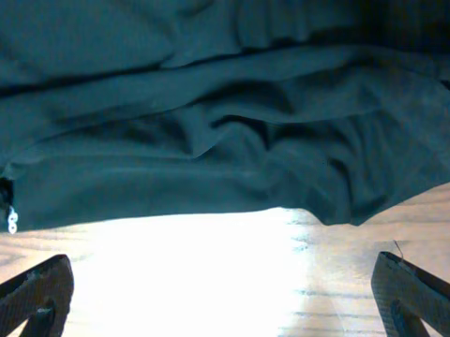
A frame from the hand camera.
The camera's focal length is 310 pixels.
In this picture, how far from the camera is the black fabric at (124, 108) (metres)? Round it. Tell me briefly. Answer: That's 0.23 m.
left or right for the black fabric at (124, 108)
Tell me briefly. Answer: Pretty sure it's left.
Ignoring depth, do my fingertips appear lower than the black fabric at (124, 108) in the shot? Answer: Yes.
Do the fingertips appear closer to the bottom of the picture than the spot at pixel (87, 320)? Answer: No.
